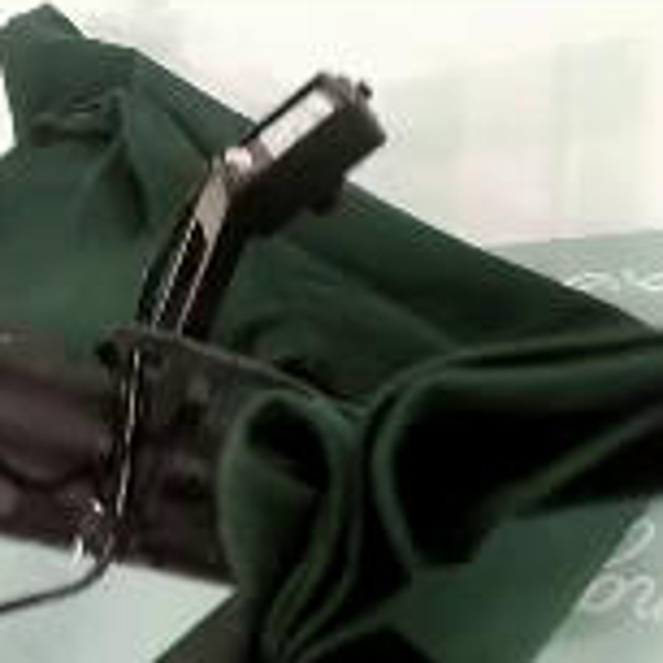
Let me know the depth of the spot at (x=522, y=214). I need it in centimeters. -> Somewhere near 42cm.
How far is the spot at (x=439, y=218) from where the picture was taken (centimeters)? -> Approximately 43cm.
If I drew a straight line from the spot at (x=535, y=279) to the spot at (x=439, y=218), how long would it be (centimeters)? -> Around 5cm.
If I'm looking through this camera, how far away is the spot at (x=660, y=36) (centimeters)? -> 39cm from the camera.
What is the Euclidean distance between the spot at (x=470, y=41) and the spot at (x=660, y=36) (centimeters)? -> Close to 8cm.
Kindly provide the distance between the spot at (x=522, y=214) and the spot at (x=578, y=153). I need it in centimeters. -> Around 3cm.
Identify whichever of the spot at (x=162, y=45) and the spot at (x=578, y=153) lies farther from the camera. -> That would be the spot at (x=162, y=45).
